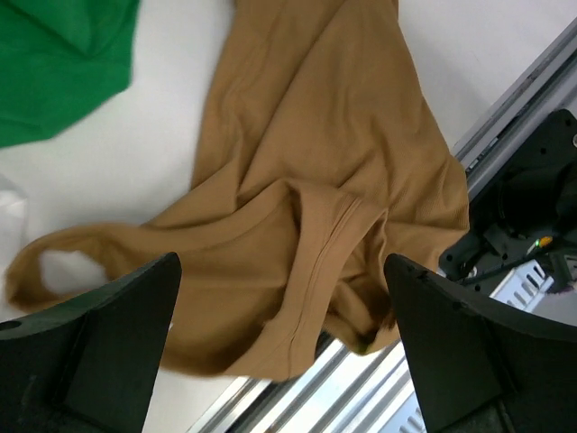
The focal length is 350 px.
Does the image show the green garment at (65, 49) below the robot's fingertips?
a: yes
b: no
b
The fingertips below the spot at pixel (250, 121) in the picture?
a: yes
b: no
a
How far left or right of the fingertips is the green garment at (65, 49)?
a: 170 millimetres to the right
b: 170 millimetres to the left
b
